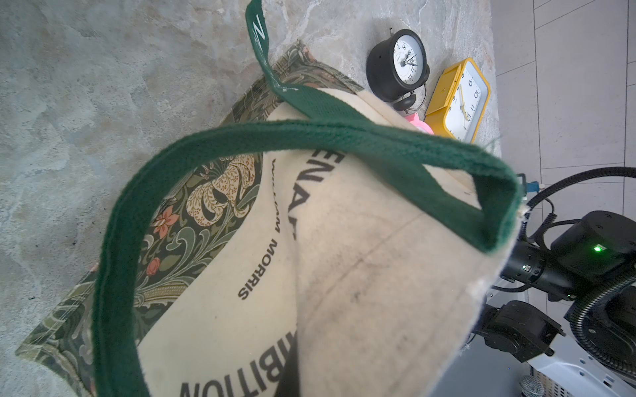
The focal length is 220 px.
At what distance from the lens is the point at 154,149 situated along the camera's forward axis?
248 millimetres

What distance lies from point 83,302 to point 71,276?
3.0 cm

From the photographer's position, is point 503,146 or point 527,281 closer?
point 527,281

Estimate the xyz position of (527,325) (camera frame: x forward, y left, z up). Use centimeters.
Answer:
(37.5, -36.4, -19.7)

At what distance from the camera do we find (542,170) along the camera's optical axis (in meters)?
0.588

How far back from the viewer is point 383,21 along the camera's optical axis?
0.372m

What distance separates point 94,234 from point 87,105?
12.2 cm

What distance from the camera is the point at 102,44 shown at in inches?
8.80

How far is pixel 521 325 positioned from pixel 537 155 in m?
0.447

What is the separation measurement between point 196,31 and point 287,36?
0.113 meters

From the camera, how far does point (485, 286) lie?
51mm

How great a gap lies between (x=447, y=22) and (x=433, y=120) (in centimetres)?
18.5

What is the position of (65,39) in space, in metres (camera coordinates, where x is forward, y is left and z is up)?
(0.212, 0.237, 0.146)

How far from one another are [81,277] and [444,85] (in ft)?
2.050

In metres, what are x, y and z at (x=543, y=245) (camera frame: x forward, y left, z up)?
(0.332, -0.345, -0.061)

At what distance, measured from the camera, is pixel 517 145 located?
2.030 ft

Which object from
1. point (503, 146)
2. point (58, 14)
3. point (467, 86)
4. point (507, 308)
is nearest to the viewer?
point (58, 14)

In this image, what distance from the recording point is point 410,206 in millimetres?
67

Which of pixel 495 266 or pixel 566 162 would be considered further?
pixel 566 162

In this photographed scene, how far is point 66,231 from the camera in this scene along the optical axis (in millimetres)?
221

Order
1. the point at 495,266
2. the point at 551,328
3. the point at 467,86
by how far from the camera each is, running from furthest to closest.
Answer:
the point at 467,86 → the point at 551,328 → the point at 495,266

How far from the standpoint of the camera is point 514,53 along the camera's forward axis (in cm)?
57.7

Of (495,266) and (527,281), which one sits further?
(527,281)
